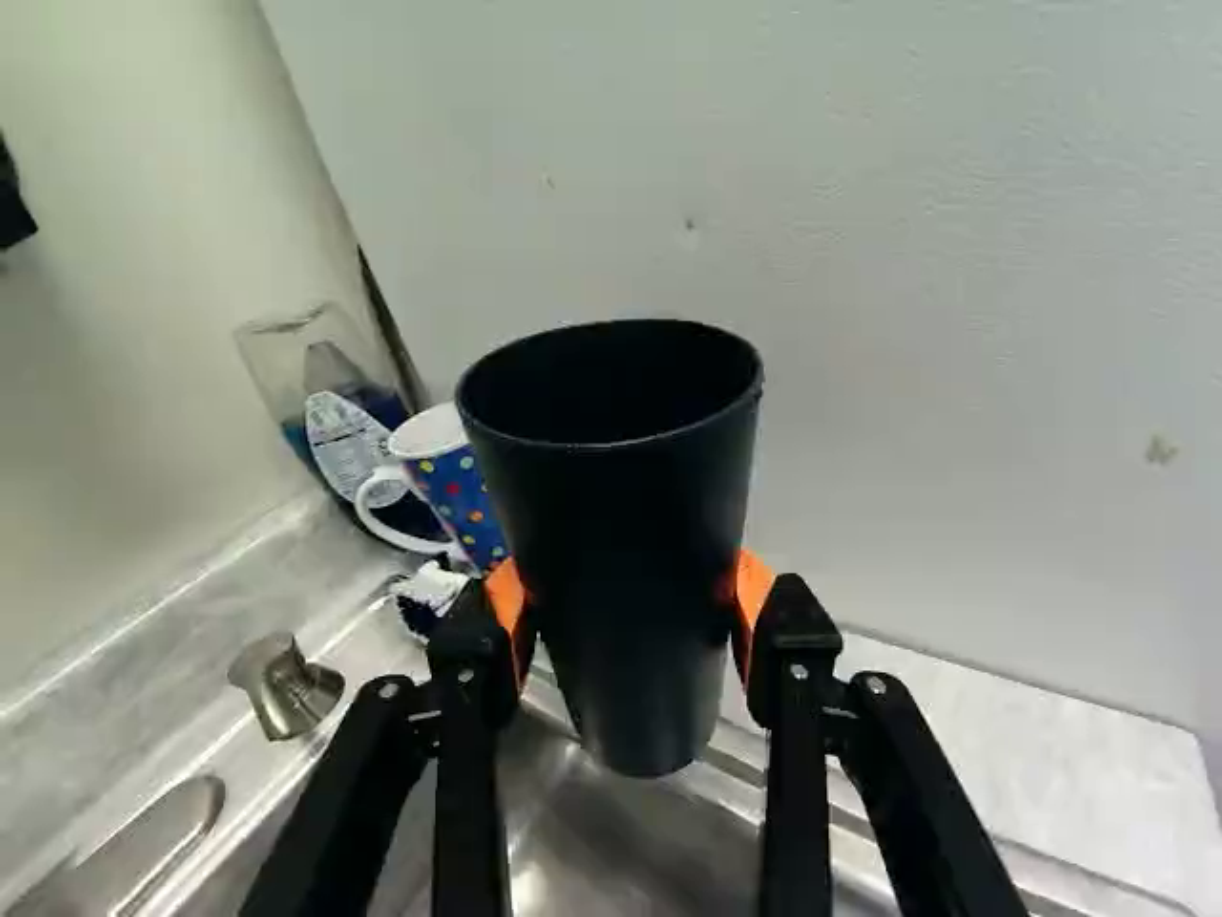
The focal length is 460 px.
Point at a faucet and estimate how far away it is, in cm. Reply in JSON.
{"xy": [294, 692], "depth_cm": 32.1}
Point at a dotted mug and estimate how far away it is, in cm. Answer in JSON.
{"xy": [434, 467], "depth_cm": 33.2}
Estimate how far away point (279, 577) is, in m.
0.384
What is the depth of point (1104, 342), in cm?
17.2
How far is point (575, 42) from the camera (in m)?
0.206
